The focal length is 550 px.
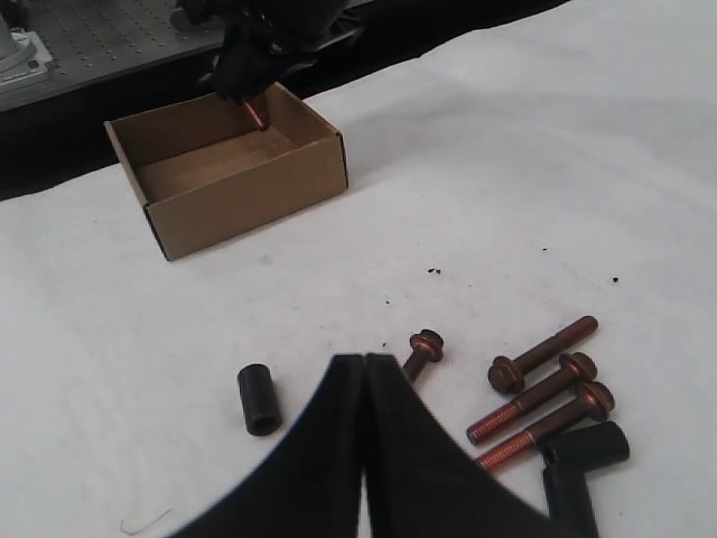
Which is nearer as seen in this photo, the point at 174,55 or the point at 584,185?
the point at 584,185

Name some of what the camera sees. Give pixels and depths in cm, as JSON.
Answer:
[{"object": "black sleeve", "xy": [259, 400], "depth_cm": 28.0}]

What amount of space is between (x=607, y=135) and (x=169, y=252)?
0.361m

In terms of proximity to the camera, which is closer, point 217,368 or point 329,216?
point 217,368

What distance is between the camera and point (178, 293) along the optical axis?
1.199 ft

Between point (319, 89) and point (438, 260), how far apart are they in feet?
1.033

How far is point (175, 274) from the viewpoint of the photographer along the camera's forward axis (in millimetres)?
380

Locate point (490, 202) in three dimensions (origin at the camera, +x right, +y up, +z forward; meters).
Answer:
(0.097, 0.032, 0.409)

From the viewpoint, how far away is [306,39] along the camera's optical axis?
14.77 inches

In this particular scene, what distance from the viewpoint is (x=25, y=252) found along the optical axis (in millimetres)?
414

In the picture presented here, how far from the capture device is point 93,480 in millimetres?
271

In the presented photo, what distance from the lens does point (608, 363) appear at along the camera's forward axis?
0.293 meters

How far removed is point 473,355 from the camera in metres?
0.305

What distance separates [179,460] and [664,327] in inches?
10.44

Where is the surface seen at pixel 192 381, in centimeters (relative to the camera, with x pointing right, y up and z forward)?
(-9.3, -7.6, 31.0)

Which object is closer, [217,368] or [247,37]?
[217,368]

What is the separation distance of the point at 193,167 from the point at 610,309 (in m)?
0.344

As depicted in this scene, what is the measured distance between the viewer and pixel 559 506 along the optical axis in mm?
229
